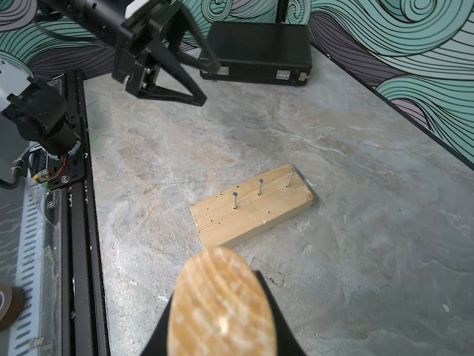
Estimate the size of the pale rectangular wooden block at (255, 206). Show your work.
Real span ~ 20.4 cm
Opposite edges: (198, 232), (305, 184)
Span in the image = sqrt((305 - 198)**2 + (232 - 184)**2) = 117 px
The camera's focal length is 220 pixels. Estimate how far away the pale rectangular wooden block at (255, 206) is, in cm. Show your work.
Depth = focal length * real span / span in the image = 220 * 20.4 / 117 = 38.4 cm
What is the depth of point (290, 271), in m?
0.352
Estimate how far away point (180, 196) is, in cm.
43.4
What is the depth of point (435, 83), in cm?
48.5
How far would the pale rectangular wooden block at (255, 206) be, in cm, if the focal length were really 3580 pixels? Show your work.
Depth = focal length * real span / span in the image = 3580 * 20.4 / 117 = 624.2 cm
